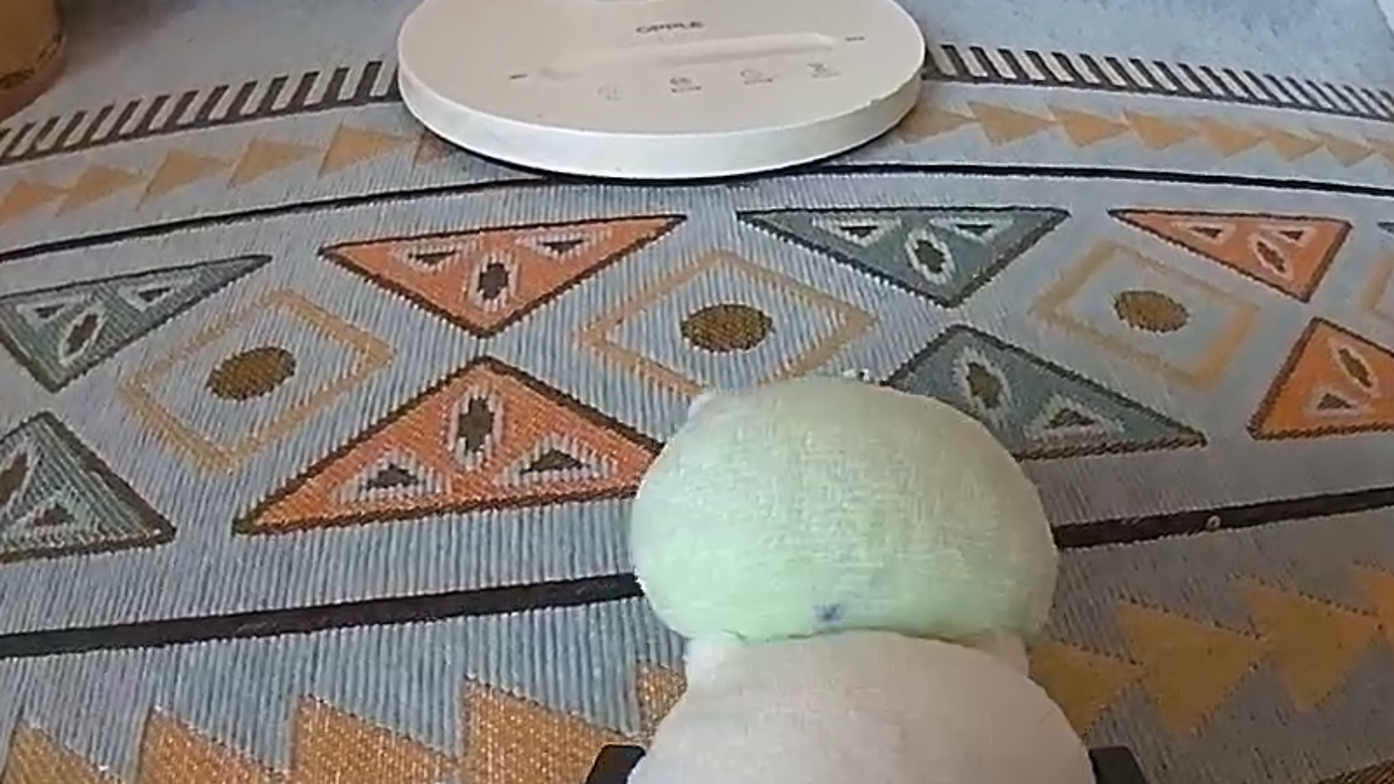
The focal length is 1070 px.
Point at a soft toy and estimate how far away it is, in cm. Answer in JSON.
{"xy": [796, 510], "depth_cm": 11.6}
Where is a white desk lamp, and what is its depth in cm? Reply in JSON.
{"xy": [652, 47], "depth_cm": 27.6}
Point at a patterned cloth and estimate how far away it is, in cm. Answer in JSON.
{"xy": [53, 572], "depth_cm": 15.1}
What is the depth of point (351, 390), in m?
0.191
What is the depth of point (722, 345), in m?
0.214
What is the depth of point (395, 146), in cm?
25.7
